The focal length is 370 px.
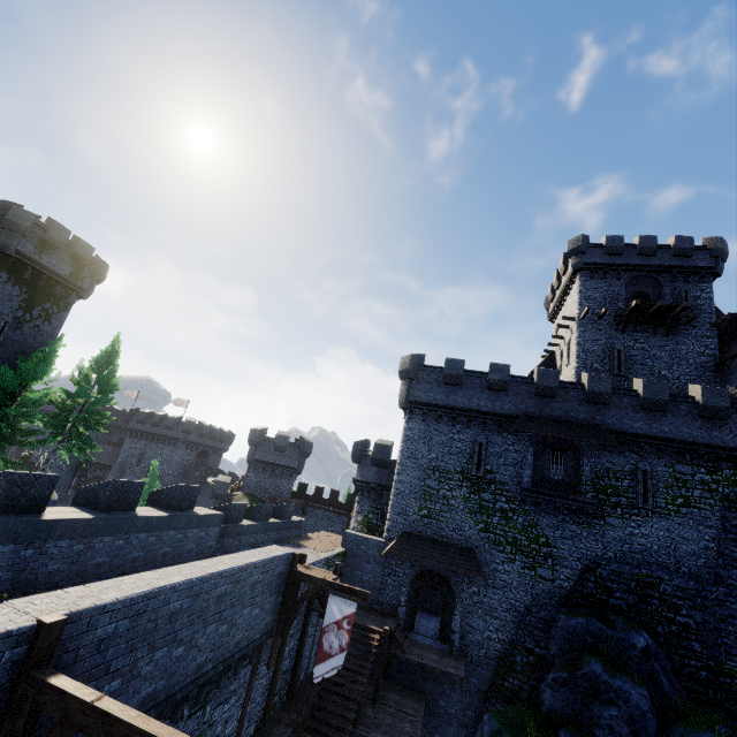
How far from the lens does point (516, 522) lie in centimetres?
2244

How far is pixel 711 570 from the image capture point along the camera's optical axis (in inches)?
773

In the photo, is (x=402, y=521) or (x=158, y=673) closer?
(x=158, y=673)

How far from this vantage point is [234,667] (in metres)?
11.9

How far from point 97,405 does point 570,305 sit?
41613 millimetres

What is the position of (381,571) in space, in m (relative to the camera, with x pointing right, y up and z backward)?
(0.83, -12.72, -23.06)

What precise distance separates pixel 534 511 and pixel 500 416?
239 inches

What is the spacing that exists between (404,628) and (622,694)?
11118 mm

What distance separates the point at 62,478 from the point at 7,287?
39.5 m

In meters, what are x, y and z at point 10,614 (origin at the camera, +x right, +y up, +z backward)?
(-5.71, -3.92, -5.88)

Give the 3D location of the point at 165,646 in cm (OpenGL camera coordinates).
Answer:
(-475, -650, -862)

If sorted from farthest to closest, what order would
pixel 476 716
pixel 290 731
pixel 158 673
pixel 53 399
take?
pixel 53 399 > pixel 476 716 > pixel 290 731 > pixel 158 673

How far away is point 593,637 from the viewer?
58.7 ft

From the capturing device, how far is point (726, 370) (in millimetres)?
27312

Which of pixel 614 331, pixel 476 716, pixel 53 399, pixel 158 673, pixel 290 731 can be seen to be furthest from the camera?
pixel 614 331

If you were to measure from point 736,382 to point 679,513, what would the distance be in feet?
40.2

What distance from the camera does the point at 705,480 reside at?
68.9ft

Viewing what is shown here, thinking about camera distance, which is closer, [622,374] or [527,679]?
[527,679]

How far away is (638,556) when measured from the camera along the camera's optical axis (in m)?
20.5

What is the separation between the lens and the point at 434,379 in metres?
26.2

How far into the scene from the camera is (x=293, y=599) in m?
14.2

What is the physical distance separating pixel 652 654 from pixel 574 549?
517 cm
